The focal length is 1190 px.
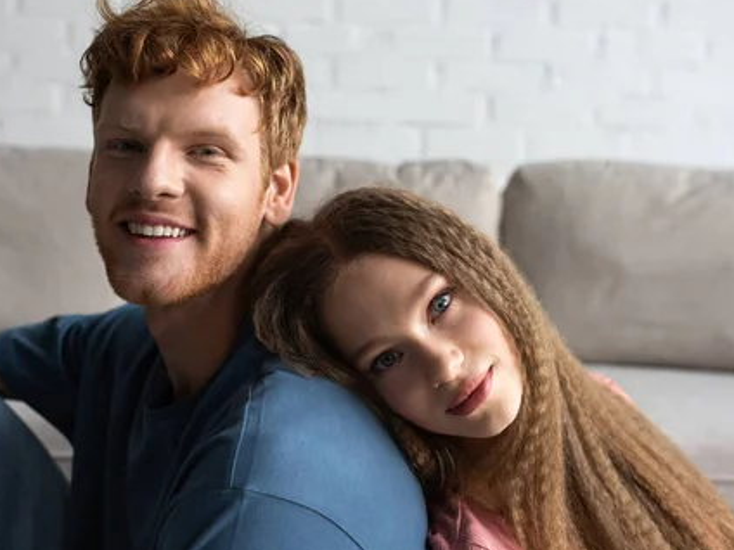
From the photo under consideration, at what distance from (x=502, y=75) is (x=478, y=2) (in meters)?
0.17

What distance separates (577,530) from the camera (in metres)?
1.08

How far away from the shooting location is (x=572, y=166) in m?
2.40

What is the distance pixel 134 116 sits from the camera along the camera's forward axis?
1128 millimetres

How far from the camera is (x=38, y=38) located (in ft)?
8.88

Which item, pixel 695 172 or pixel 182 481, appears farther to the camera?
pixel 695 172

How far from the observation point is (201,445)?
941 millimetres

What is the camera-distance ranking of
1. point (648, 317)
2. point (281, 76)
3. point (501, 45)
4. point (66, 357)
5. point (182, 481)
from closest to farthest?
point (182, 481), point (281, 76), point (66, 357), point (648, 317), point (501, 45)

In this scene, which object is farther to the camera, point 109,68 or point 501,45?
point 501,45

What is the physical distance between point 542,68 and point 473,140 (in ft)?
0.74

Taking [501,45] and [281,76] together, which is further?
[501,45]

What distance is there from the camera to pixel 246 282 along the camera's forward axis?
1.19 metres

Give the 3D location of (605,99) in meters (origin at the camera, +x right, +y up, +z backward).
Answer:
(0.54, 0.40, -2.74)

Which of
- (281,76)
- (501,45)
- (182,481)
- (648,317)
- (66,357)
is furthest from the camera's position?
(501,45)

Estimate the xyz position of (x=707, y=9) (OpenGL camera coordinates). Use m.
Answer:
(0.77, 0.60, -2.72)

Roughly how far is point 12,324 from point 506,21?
1286mm

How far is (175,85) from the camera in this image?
113 cm

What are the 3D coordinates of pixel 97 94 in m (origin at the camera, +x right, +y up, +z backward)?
(-0.28, 0.19, -1.23)

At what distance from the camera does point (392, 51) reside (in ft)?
8.89

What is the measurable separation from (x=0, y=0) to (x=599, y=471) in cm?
208

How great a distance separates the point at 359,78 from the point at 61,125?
2.28 ft

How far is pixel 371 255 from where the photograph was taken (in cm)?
106

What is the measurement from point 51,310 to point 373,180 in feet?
2.17
